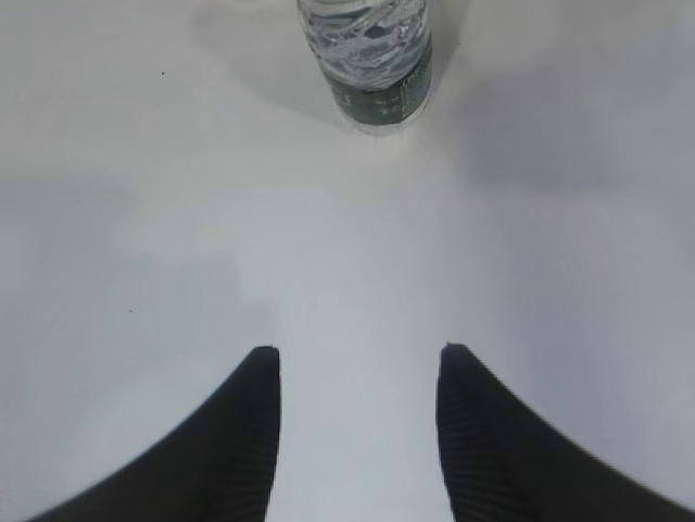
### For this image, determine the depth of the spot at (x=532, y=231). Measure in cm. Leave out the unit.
31.5

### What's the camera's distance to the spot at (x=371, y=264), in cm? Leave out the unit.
32.9

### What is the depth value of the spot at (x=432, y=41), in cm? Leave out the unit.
34.1

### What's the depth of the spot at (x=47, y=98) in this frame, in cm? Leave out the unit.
38.3

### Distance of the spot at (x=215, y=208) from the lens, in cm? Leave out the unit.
35.1

